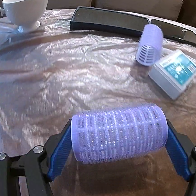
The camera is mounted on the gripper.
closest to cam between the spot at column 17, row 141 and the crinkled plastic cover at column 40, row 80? the spot at column 17, row 141
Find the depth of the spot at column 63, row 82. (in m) approx. 0.16m
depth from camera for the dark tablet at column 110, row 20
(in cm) approx. 23cm
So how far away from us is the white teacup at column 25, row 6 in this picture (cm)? approx. 16cm
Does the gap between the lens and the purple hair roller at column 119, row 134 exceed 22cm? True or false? false
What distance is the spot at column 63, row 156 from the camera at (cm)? approx. 9cm
